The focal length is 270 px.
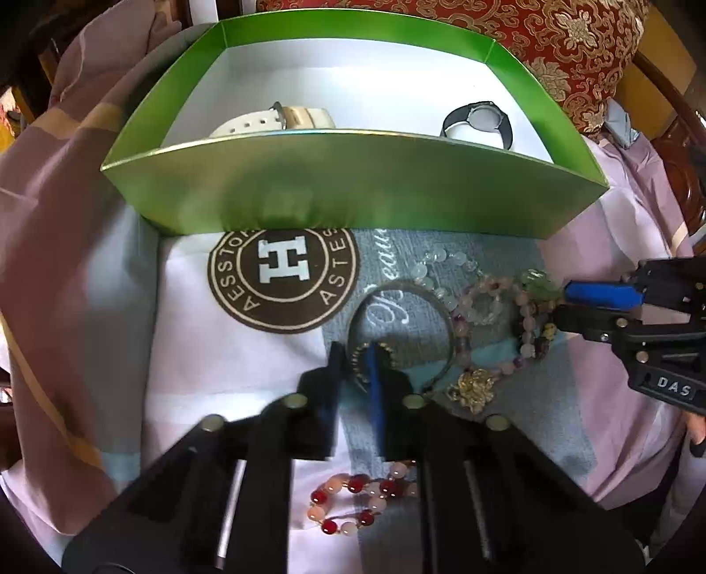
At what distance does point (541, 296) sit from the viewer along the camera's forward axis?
0.140m

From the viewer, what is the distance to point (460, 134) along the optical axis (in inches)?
7.47

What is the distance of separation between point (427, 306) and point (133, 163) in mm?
159

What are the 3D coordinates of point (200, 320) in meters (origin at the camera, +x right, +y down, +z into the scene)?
(-0.078, 0.020, 0.122)

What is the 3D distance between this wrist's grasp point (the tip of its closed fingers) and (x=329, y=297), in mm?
29

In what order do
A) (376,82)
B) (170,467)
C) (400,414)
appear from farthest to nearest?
(376,82) → (400,414) → (170,467)

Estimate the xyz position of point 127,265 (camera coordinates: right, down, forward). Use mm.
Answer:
(-123, -8, 110)

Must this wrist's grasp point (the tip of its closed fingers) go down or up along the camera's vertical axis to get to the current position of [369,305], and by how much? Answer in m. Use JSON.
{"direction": "up", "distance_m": 0.022}

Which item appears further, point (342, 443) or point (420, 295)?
point (420, 295)

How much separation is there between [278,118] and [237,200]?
0.044 meters

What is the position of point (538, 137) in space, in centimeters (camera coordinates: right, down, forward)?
(14.7, -11.3, 15.5)

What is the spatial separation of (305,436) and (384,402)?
0.090ft

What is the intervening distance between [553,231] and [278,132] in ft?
0.608

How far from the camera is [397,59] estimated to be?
0.201 m

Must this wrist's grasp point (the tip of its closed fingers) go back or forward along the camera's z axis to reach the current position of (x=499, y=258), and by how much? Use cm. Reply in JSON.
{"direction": "forward", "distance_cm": 2.4}

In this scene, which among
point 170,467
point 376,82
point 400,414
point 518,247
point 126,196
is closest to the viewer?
point 170,467

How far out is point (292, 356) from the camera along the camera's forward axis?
121mm

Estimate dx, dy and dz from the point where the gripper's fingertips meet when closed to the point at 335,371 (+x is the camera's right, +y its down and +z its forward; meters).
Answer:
(-0.006, 0.001, -0.030)

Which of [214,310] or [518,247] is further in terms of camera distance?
[518,247]

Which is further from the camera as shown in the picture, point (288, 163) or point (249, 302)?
point (249, 302)

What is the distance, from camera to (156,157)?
8.0cm

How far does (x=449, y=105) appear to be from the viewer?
7.92 inches

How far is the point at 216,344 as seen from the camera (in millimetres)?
118

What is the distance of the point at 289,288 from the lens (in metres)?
0.135

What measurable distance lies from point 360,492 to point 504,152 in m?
0.163

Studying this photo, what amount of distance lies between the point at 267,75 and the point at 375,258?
22.3 cm

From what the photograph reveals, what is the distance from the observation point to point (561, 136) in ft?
0.424
